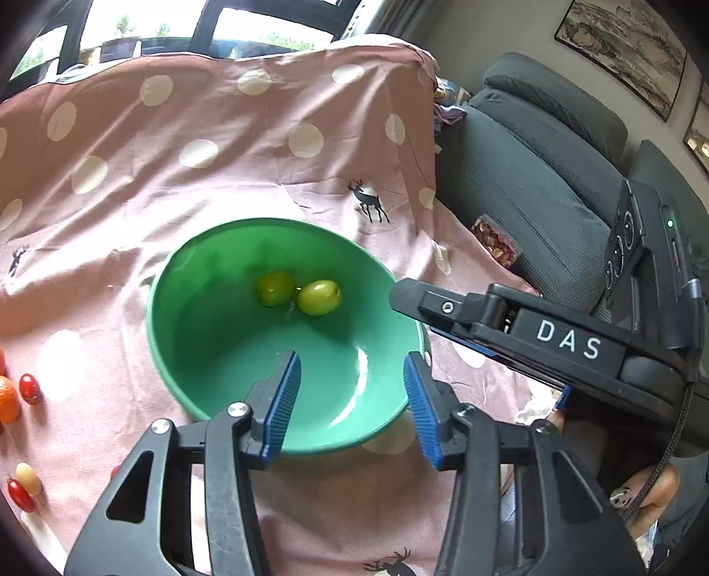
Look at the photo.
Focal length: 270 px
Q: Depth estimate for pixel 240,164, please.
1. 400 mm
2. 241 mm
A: 1
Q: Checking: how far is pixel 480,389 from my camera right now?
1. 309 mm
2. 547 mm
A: 1
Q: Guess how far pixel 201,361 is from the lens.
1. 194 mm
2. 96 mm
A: 1
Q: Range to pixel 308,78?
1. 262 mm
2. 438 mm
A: 2
